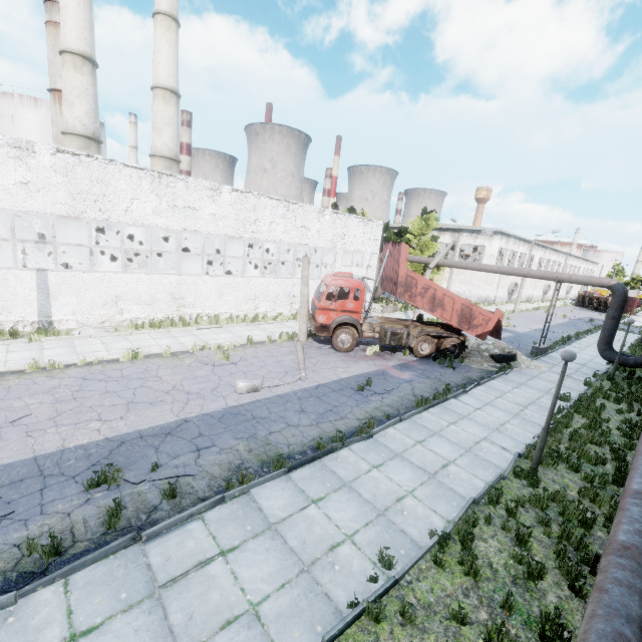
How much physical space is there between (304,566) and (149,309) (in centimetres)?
1586

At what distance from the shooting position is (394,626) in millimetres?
4629

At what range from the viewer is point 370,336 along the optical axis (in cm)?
1691

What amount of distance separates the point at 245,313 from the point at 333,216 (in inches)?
394

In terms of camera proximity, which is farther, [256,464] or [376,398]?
[376,398]

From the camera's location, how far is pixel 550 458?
8.75m

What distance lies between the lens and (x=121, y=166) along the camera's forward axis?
15.1 m

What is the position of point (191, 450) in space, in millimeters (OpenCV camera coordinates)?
(-3162, 3162, 7812)

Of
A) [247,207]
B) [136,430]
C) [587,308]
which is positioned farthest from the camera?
[587,308]

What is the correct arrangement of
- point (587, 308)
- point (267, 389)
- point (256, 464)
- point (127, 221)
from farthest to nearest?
point (587, 308)
point (127, 221)
point (267, 389)
point (256, 464)

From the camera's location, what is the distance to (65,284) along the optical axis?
1485cm

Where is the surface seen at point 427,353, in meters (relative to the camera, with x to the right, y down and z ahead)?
(5.70, 1.74, 17.14)

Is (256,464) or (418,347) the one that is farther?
(418,347)

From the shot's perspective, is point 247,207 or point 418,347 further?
point 247,207

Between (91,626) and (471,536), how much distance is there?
20.3 feet

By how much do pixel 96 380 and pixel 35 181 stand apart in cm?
938

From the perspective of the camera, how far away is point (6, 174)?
1279 cm

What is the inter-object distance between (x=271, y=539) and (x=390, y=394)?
756 cm

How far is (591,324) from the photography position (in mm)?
38531

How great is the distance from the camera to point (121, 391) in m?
10.2

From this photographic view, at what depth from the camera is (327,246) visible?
80.9 feet

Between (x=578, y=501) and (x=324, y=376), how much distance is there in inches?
334

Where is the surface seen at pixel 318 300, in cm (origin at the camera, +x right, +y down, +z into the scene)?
(-13, -104, 1617)
